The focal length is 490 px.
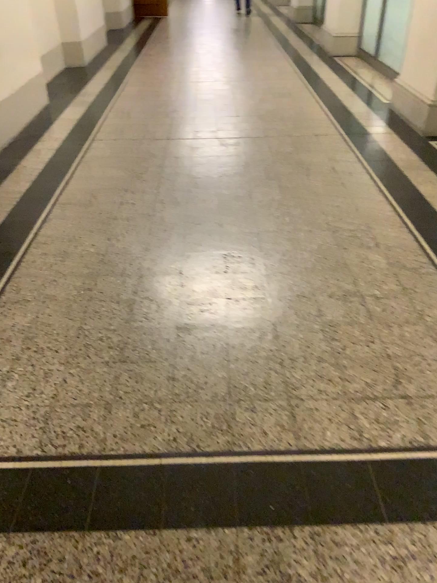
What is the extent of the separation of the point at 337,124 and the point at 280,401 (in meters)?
3.26

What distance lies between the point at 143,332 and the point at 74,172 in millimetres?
1870

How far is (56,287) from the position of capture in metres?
2.23

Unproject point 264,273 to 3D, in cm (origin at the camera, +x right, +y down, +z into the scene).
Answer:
(22, -9, 230)

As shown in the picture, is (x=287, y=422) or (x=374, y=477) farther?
(x=287, y=422)

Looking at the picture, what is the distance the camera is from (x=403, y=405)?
5.34ft

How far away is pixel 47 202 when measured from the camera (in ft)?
9.76

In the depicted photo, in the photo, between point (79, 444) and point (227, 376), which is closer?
point (79, 444)

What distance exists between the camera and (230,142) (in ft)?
12.6

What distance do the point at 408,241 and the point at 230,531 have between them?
1.80 meters

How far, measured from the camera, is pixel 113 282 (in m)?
2.25

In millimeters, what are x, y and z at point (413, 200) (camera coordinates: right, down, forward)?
(1172, -550, 2919)

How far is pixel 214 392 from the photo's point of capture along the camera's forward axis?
66.7 inches

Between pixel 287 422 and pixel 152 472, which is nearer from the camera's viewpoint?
pixel 152 472

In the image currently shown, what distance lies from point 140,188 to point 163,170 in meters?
0.34

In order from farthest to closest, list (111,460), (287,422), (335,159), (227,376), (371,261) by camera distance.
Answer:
(335,159) → (371,261) → (227,376) → (287,422) → (111,460)

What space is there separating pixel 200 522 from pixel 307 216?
6.23 ft

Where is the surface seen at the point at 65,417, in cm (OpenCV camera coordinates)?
(-51, 42, 161)

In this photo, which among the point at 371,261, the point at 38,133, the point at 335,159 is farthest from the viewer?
the point at 38,133

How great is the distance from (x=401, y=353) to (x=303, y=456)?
0.62 metres

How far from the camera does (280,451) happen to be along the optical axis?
149 cm

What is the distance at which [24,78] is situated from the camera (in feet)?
13.3

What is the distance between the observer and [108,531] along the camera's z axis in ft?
4.25
